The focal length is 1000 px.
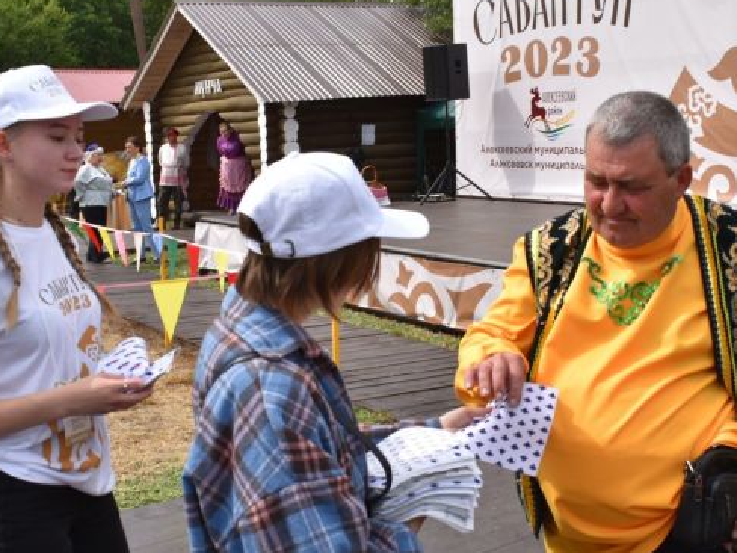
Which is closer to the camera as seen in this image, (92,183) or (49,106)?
(49,106)

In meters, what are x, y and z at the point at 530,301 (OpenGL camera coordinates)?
(0.37, -0.06, -2.27)

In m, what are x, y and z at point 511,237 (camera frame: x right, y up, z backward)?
(1.44, 0.39, -10.05)

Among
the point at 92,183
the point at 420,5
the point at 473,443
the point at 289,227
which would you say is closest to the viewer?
the point at 289,227

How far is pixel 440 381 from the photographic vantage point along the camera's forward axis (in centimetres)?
703

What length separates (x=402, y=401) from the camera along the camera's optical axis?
6.47 meters

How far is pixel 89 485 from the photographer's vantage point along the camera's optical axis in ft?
7.33

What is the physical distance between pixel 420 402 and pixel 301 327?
16.1 feet

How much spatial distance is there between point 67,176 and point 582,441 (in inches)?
51.1

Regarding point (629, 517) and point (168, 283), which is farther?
point (168, 283)

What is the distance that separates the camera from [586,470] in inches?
82.3

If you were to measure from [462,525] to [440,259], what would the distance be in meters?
6.97

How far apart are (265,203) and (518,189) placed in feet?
44.3

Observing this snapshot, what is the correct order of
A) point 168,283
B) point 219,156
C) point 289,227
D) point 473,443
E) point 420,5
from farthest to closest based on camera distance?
1. point 420,5
2. point 219,156
3. point 168,283
4. point 473,443
5. point 289,227

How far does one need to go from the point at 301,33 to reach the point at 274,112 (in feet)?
7.47

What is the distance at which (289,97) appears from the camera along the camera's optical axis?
1584cm

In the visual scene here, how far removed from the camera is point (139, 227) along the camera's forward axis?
49.4 ft

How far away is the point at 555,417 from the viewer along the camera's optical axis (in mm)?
2124

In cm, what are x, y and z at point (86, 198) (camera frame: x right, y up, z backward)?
(-386, 107, -1365)

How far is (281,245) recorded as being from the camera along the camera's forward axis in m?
1.58

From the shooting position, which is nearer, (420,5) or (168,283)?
(168,283)

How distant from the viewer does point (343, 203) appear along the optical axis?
161 centimetres

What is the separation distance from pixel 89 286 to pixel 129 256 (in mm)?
12811
